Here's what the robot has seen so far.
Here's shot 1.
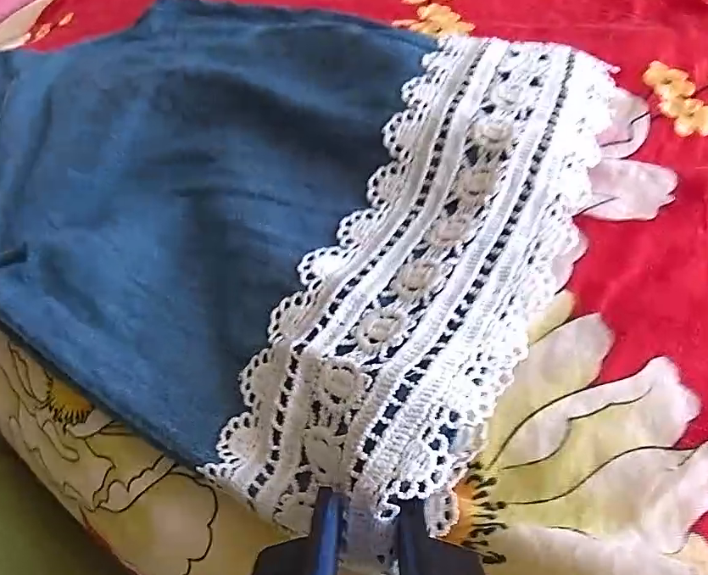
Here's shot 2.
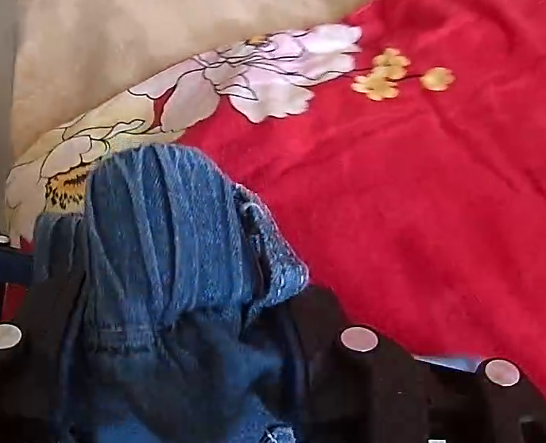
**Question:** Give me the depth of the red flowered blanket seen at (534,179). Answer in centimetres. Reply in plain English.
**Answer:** Depth: 23.3 centimetres.

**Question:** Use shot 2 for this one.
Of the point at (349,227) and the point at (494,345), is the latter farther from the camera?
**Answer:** No

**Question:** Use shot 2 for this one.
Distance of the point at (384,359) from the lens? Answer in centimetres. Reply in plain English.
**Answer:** It's about 8.2 centimetres away.

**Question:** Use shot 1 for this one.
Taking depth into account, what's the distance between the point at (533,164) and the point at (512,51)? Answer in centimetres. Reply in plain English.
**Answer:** Around 6.3 centimetres.

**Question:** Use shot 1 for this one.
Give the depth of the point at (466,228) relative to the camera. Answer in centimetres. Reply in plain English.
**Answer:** Looks like 15.9 centimetres.

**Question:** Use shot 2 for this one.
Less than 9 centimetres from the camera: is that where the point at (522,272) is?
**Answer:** No

